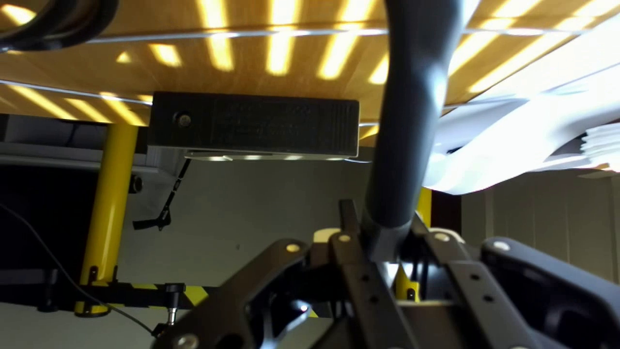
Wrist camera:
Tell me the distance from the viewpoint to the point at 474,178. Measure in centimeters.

30.5 cm

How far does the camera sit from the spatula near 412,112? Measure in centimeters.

9.2 cm

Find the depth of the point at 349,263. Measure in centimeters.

10.4 cm

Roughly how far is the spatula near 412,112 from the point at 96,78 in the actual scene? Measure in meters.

0.219 m

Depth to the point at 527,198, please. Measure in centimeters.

74.3 cm

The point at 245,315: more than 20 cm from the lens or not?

no

